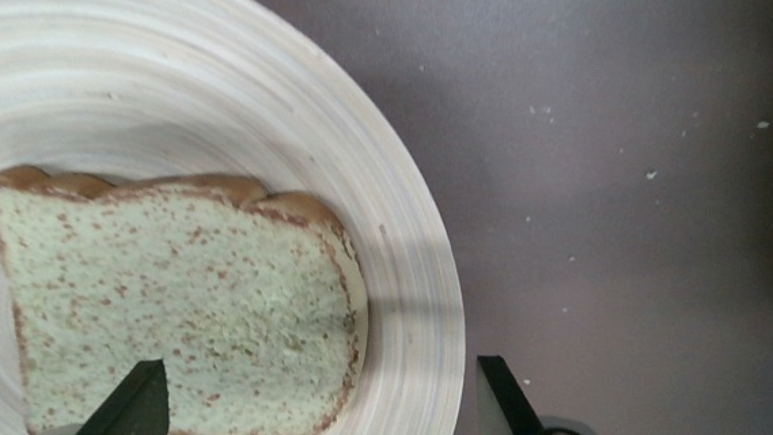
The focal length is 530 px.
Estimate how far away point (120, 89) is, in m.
0.194
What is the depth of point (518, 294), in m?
0.232
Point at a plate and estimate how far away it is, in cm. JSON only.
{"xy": [74, 55], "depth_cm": 18.7}
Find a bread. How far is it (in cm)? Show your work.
Location: (215, 276)
Opposite edges: (12, 299), (367, 316)
Size in the image = √((367 − 12)² + (316 − 299)²) = 355 px
True size ≈ 14.0 cm
Distance = focal length × true size / size in the image = 530 × 14.0 / 355 = 20.9 cm
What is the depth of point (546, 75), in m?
0.211
